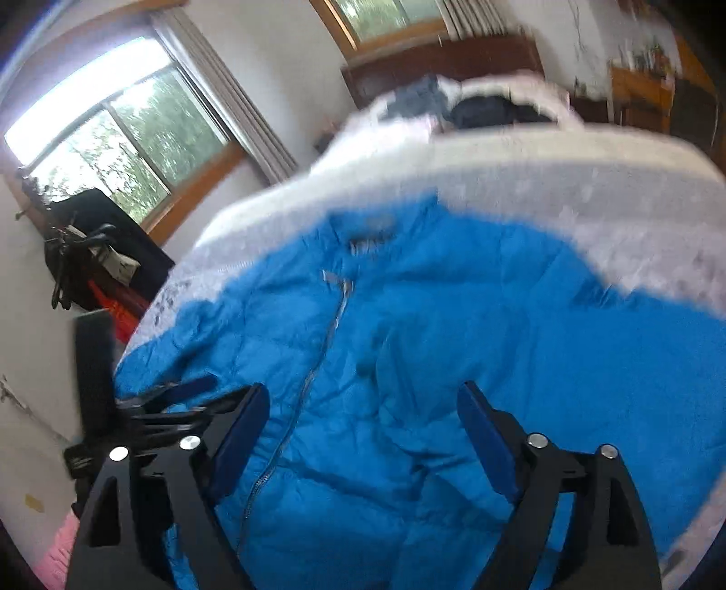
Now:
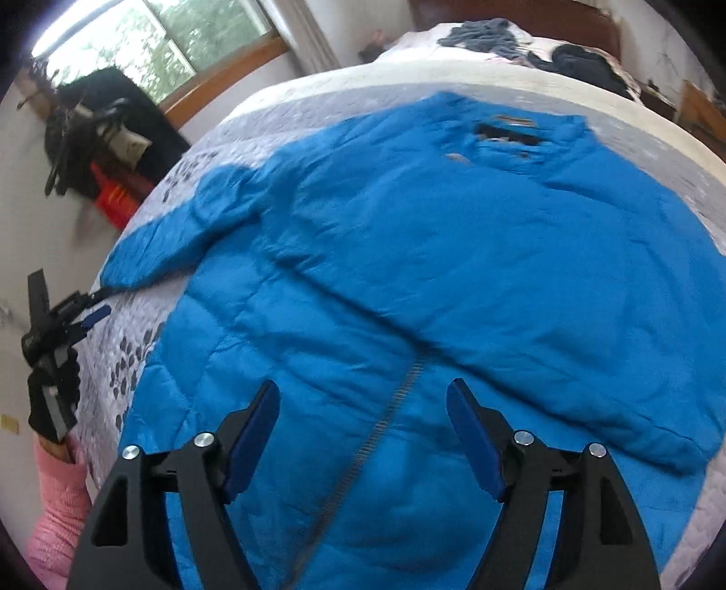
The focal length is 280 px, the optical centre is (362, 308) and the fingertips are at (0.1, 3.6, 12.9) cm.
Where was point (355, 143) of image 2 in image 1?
[269, 279]
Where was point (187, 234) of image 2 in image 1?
[172, 357]
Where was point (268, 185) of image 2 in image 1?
[216, 320]
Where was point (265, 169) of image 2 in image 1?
[215, 306]
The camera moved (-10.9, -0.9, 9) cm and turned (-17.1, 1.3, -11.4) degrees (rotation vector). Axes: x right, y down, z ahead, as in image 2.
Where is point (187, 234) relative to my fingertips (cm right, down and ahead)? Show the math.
Same point in image 1: (172, 357)
Lens distortion: too large to triangulate
Estimated depth ≈ 26.4 cm
Right of the camera ≈ -19.9 cm
Down from the camera ≈ -8.4 cm
From the fingertips = (right, down, depth) - fingertips = (-19.9, -8.4, 26.4) - (0.1, 3.6, 12.9) = (-20.0, -12.0, 13.5) cm
Is that point where the fingertips would close? no
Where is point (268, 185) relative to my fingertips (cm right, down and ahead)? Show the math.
Same point in image 1: (216, 320)
Lens distortion: too large to triangulate
Estimated depth ≈ 23.7 cm
Right of the camera ≈ -8.9 cm
Down from the camera ≈ -11.7 cm
From the fingertips = (right, down, depth) - fingertips = (-8.9, -11.7, 23.7) - (0.1, 3.6, 12.9) = (-9.0, -15.3, 10.8) cm
Is that point where the fingertips would close? no
